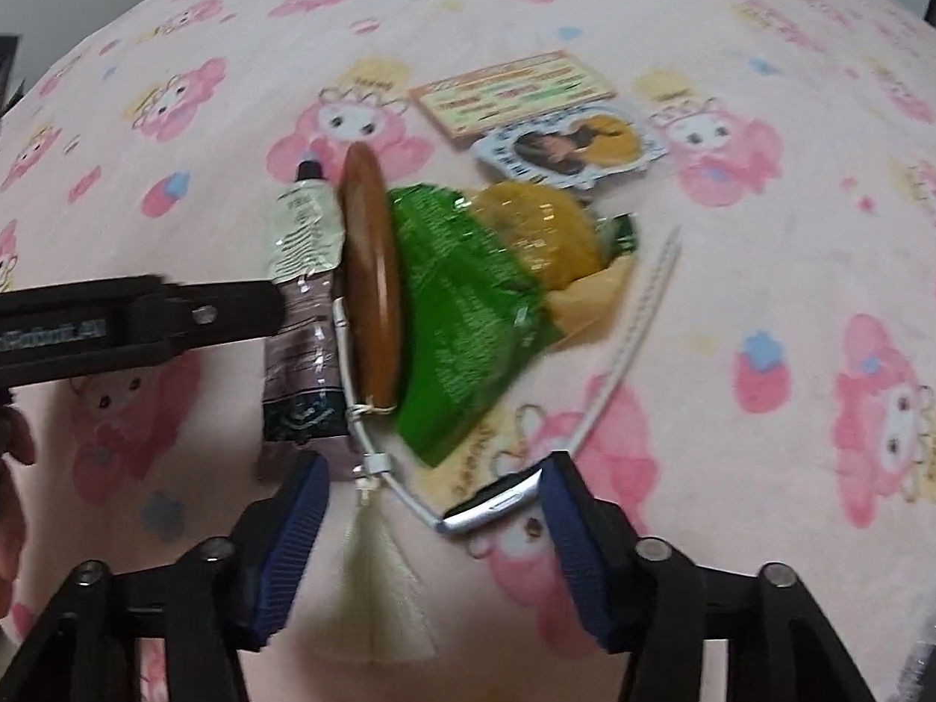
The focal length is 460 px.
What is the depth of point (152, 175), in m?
0.226
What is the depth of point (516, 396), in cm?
16.1
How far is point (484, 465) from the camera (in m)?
0.152
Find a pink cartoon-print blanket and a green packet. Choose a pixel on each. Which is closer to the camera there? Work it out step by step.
Pink cartoon-print blanket: pixel (743, 56), depth ~ 21.5 cm
Green packet: pixel (478, 322), depth ~ 15.0 cm
Comparison: 15.0 < 21.5
Closer to the camera: green packet
